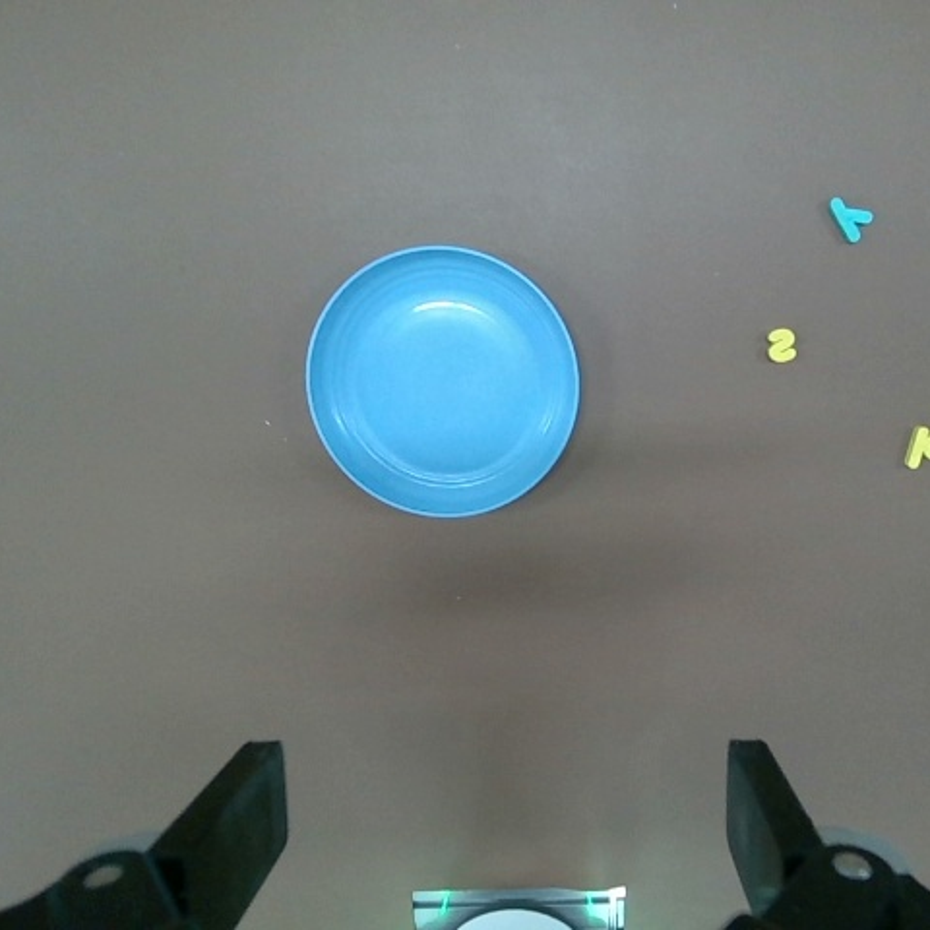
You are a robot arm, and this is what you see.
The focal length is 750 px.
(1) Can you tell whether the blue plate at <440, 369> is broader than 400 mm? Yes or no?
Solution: no
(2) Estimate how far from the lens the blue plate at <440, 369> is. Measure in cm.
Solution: 55.8
